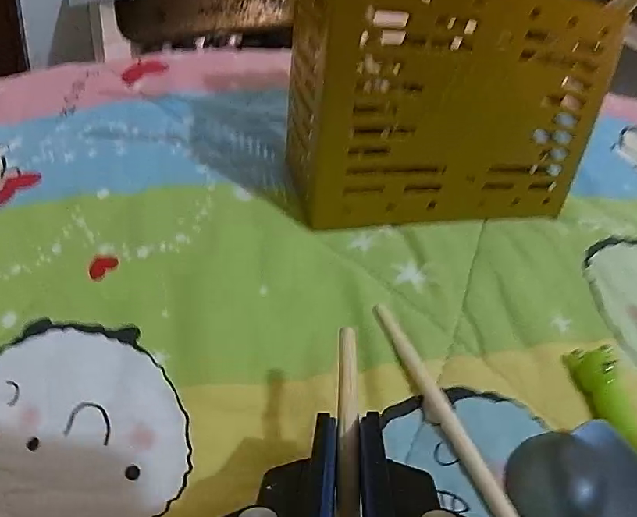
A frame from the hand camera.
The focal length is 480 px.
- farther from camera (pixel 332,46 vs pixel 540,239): pixel 540,239
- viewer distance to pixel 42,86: 34.7 centimetres
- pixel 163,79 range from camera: 34.3 centimetres
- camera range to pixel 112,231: 21.9 centimetres
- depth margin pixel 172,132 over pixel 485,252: 5.7 centimetres
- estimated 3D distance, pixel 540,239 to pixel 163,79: 28.9 centimetres
